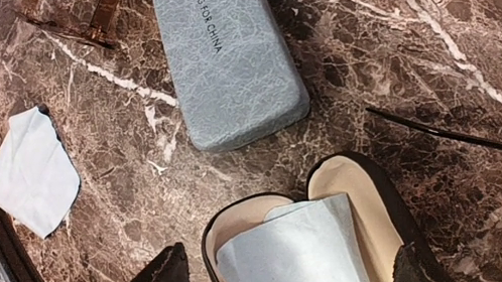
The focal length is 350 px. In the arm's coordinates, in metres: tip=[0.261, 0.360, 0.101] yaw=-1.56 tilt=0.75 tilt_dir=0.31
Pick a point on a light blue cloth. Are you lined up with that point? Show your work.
Light blue cloth: pixel (293, 271)
Spot straight below the gripper: (330, 232)
Gap right in the image ~ -0.019 m
Gap up in the image ~ -0.022 m
Image right, in the arm's axes = (cos(yaw), sin(yaw)) = (cos(-1.56), sin(-1.56)) = (0.011, -1.000)
Image up, in the arm's axes = (-sin(yaw), cos(yaw)) = (1.000, 0.011)
Move = gap right * image right + gap up * image up = -0.019 * (0.011, -1.000) + (-0.022) * (1.000, 0.011) = (-0.022, 0.019) m
Target = tip + move = (0.261, 0.360) + (-0.022, 0.019) = (0.239, 0.379) m
Distance to move = sqrt((-0.022)**2 + 0.019**2) = 0.029 m
Lined up (within 0.02 m)? 0.029 >= 0.02, so no
